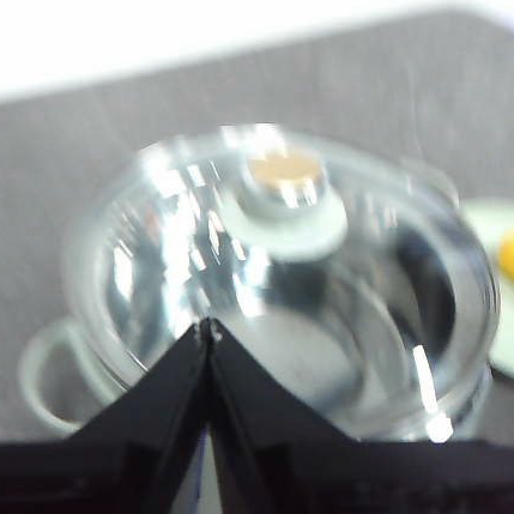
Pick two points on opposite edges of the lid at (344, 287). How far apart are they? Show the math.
True size ~ 24.2 cm
Edge pixels: (78, 227), (495, 321)
Size in the image = sqrt((495 - 78)**2 + (321 - 227)**2) = 427 px
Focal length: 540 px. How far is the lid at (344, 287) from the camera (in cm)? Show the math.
Depth = focal length * true size / size in the image = 540 * 24.2 / 427 = 30.6 cm
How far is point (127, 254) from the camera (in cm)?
35.9
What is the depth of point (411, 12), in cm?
96.1
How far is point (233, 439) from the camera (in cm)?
9.0
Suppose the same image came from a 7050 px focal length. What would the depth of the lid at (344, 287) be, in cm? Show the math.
Depth = focal length * true size / size in the image = 7050 * 24.2 / 427 = 399.6 cm
